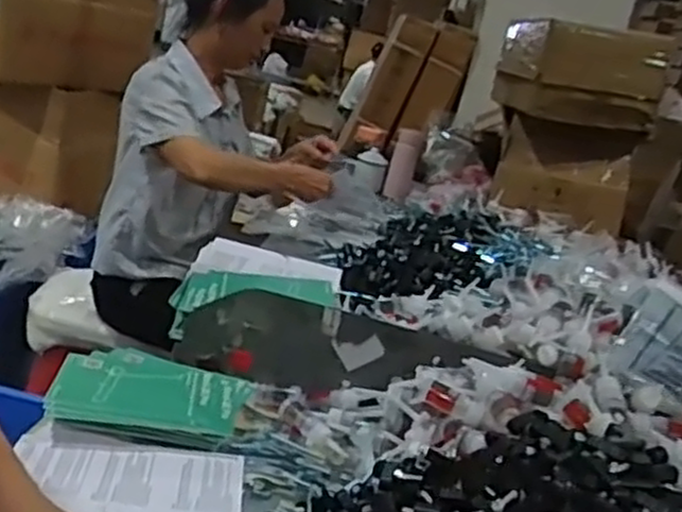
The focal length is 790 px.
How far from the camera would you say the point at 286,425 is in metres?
0.94

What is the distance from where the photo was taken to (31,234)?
215.6 cm

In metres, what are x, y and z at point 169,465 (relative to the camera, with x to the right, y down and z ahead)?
(-0.174, 0.212, 0.797)

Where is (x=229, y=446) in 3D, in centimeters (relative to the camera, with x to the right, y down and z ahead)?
(-12.3, 21.0, 87.4)

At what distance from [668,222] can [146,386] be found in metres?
1.57

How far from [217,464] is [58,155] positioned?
5.798 ft

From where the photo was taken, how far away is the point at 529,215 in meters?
1.90

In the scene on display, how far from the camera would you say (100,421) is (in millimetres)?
807

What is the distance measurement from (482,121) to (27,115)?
1.51 metres

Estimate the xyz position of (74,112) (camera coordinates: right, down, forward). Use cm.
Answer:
(-81.4, -44.0, 240.4)

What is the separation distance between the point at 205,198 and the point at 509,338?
0.83 metres

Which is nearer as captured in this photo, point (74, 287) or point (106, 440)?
point (106, 440)

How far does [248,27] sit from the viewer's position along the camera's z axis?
158.4 cm

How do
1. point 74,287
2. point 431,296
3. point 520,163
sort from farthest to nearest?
point 520,163 > point 74,287 > point 431,296

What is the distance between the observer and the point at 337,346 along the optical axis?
0.96m

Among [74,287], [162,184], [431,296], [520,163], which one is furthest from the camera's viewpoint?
[520,163]

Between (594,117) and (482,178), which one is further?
(482,178)

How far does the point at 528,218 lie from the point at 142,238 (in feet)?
2.97

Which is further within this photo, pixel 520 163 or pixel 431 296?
pixel 520 163

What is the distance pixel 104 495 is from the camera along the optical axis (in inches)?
28.88

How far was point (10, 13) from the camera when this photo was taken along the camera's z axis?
213.3 cm

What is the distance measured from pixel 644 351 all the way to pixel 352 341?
347 mm

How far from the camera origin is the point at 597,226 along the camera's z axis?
186.1 cm
